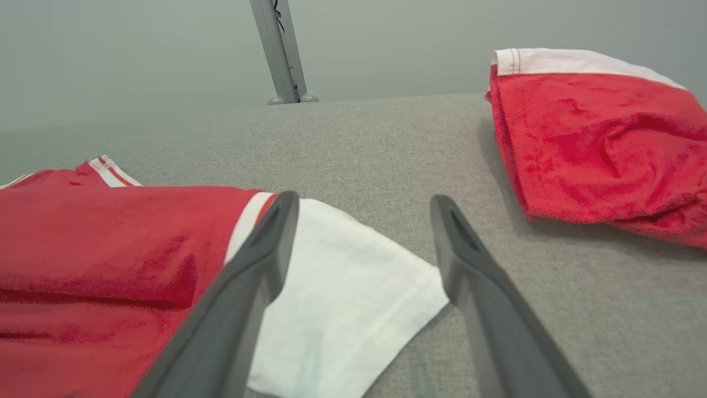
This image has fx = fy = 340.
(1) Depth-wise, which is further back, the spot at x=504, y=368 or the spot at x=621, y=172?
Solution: The spot at x=621, y=172.
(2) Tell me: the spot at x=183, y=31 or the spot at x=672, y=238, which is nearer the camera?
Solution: The spot at x=672, y=238.
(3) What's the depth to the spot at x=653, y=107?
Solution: About 8.0 inches.
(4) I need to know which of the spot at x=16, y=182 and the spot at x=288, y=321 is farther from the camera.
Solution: The spot at x=16, y=182.
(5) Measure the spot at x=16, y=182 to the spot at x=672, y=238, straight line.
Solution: About 19.9 inches.
